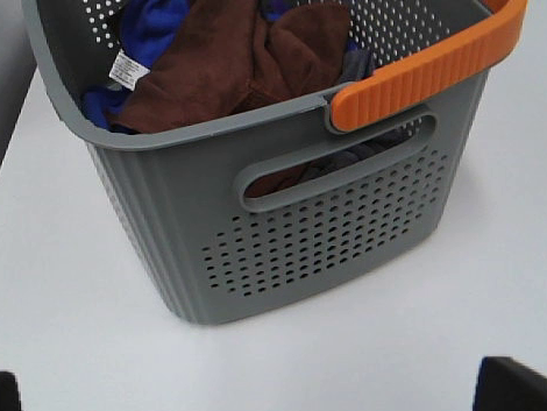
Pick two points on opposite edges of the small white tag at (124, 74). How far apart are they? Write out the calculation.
Physical span ≈ 2.9 cm
Opposite edges: (117, 84), (134, 61)
Span in pixels = sqrt((134 - 117)^2 + (84 - 61)^2) = 29 px
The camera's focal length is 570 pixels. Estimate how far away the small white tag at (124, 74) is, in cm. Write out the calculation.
Distance from the camera = focal length * physical span / span in pixels = 570 * 2.9 / 29 = 57.0 cm
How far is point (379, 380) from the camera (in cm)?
38.8
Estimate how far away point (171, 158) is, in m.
0.279
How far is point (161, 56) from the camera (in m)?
0.548
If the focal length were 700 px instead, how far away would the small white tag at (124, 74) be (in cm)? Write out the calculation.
Distance from the camera = focal length * physical span / span in pixels = 700 * 2.9 / 29 = 70.0 cm
